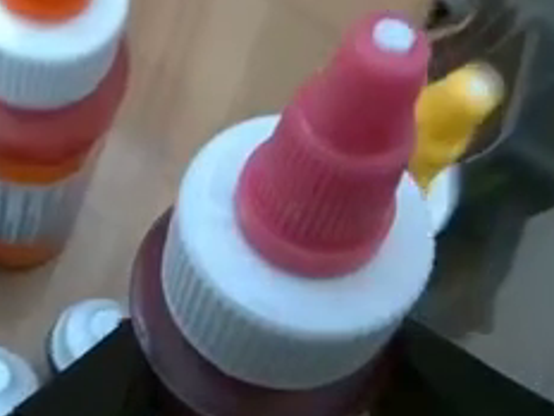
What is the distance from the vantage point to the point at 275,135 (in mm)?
77

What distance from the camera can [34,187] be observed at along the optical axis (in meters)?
0.143

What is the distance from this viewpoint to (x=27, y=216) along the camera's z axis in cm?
15.7

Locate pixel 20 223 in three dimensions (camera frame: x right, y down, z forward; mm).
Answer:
(-55, 3, 159)

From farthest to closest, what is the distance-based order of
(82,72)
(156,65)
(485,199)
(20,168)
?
1. (156,65)
2. (485,199)
3. (20,168)
4. (82,72)

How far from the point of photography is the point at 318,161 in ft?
0.237

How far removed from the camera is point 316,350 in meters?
0.080

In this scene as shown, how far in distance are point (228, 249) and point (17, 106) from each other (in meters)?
0.056

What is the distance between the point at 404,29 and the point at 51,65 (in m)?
0.060

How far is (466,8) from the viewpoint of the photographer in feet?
0.946

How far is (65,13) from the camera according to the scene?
0.109m

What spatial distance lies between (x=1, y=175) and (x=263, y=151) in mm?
77

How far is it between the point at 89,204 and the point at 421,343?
12.9 cm

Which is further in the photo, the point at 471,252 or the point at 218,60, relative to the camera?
the point at 218,60

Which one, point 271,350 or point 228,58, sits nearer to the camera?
point 271,350

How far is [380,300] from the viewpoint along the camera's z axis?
0.081 metres

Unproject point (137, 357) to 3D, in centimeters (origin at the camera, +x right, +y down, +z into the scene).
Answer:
(-1.7, 1.8, 8.9)

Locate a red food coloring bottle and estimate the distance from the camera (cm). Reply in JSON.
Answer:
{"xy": [285, 319], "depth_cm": 7.7}
